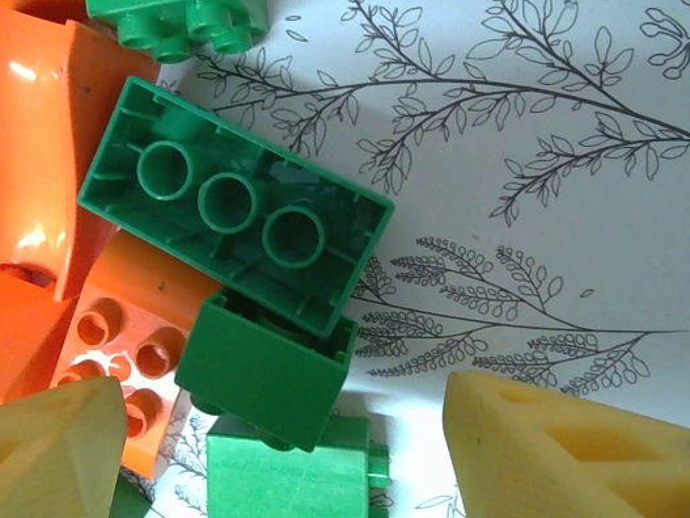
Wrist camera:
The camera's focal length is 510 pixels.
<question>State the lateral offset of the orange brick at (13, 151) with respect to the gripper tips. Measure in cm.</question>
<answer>6.2 centimeters left, more or less.</answer>
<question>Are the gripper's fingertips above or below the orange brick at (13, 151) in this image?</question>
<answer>The gripper's fingertips appear below the orange brick at (13, 151) in the image.</answer>
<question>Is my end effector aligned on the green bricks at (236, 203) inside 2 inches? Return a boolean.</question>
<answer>true</answer>
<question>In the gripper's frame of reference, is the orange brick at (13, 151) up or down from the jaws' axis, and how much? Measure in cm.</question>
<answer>The gripper should go 3.3 centimeters up.</answer>
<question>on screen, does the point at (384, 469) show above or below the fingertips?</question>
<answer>In the picture, the point at (384, 469) is below the fingertips.</answer>
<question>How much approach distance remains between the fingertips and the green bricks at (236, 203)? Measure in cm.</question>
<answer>Looks like 4.0 centimeters.</answer>
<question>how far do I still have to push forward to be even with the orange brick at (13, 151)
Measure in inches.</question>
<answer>Estimated 1.6 inches.</answer>
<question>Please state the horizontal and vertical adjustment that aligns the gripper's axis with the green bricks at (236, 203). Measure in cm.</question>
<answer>It's 1.1 centimeters left and 2.1 centimeters up.</answer>
